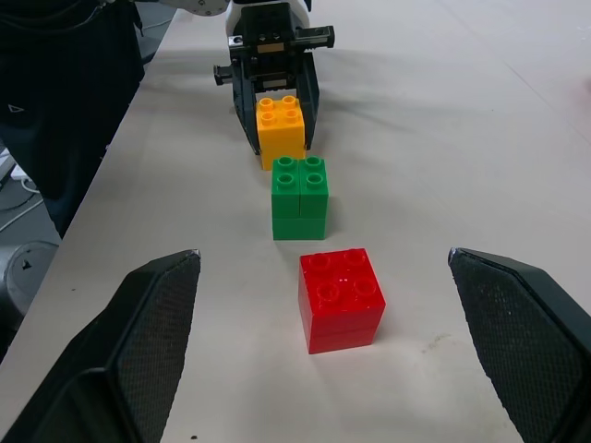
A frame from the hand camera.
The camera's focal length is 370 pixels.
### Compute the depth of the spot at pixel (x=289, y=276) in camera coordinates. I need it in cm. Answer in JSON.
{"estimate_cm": 20.2}

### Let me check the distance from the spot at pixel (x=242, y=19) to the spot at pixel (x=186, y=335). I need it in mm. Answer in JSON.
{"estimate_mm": 245}

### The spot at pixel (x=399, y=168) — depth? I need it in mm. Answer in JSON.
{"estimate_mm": 262}

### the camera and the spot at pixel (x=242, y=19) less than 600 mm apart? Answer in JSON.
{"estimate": true}

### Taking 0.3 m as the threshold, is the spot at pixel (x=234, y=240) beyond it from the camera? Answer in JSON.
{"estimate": false}

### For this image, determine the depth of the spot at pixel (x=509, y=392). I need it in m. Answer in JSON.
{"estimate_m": 0.076}

